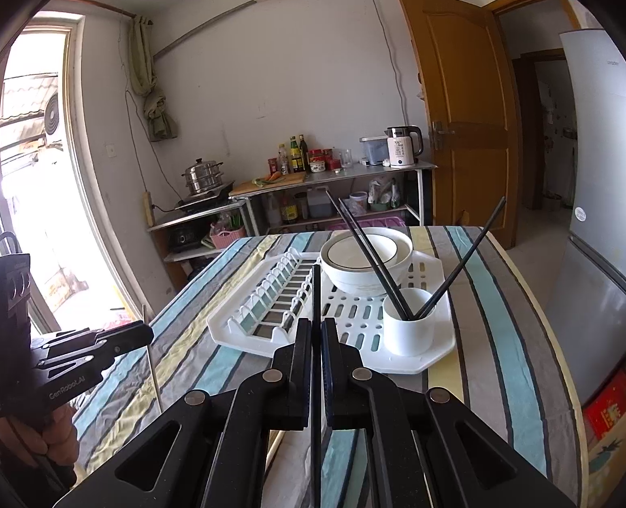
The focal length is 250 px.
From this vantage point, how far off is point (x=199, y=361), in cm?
34.1 centimetres, roughly.
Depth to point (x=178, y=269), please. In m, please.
Approximately 1.682 metres.
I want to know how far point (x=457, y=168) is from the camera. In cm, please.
It's roughly 132.6 centimetres from the lens.
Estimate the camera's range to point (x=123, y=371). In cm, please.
32.2 centimetres, roughly.
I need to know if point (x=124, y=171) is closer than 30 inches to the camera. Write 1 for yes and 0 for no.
0
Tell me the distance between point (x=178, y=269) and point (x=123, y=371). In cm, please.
That's roughly 151.5 centimetres.
